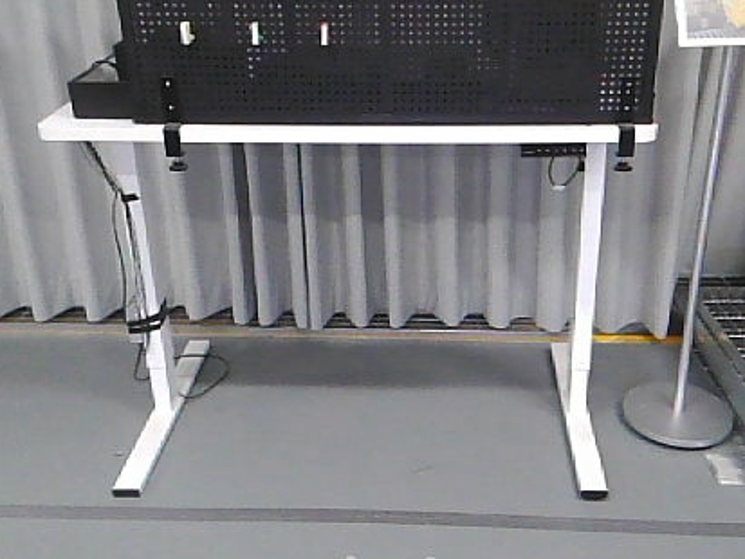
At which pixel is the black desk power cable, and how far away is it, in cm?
(148, 314), 215.0 cm
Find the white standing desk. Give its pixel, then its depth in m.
(165, 365), 2.229 m
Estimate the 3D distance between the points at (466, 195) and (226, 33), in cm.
105.9
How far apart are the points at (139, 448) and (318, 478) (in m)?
0.470
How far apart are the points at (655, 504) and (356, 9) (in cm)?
121.8
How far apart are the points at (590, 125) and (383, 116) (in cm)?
39.2
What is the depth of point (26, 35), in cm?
242.6
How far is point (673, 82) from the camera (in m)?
2.361
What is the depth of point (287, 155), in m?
2.444
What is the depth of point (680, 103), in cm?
233.0
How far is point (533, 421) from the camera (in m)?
2.279
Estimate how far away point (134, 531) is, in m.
1.922
